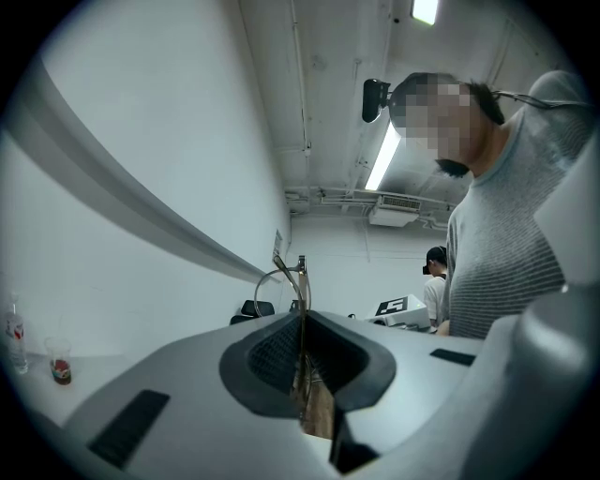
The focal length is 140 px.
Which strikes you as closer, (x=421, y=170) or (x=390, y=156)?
(x=390, y=156)

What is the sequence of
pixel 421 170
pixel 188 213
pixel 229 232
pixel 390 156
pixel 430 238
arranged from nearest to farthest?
pixel 188 213 → pixel 229 232 → pixel 390 156 → pixel 421 170 → pixel 430 238

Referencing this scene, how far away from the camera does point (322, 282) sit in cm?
283.9

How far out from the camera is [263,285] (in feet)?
7.080

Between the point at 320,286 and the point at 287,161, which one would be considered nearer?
the point at 287,161

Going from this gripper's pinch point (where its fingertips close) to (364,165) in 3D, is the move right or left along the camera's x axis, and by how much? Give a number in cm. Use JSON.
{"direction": "right", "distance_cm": 111.8}

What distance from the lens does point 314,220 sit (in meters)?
3.429

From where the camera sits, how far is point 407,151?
1.871 meters

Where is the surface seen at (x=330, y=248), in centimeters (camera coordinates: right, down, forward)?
(67.5, 19.5, 311.3)

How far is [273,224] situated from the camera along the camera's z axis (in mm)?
2138

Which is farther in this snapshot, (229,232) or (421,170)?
(421,170)

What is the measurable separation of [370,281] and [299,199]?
2.320m

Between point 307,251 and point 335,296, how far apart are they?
3.681ft

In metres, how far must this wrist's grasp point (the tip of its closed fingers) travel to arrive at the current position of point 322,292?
2.870

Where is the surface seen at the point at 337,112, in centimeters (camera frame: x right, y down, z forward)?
(50.9, -178.0, 152.7)

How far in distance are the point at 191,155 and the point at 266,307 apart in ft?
5.187

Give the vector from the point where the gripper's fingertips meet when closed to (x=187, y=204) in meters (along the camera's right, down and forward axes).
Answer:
(-0.589, -0.236, 0.492)

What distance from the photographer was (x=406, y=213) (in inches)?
99.40

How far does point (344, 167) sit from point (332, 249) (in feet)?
5.650

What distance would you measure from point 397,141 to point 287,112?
1.411 meters

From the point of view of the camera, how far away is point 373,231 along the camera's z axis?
3.175 metres

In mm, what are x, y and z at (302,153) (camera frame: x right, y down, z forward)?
(32, -1364, 2008)

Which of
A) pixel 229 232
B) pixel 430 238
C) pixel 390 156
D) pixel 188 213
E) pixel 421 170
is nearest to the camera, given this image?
pixel 188 213

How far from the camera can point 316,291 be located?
2778mm

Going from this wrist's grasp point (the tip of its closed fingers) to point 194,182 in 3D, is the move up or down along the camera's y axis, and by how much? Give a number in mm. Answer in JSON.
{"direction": "up", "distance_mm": 369}

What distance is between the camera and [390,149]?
56.87 inches

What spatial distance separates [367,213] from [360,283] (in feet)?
5.675
